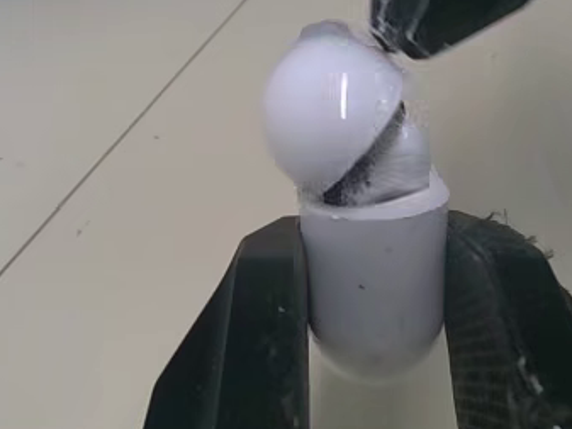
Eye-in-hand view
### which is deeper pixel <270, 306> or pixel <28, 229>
Pixel <28, 229>

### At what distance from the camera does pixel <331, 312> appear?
85 mm

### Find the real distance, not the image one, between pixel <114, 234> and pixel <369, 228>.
233 mm

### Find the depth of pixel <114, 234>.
295 mm

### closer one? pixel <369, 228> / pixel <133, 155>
Pixel <369, 228>

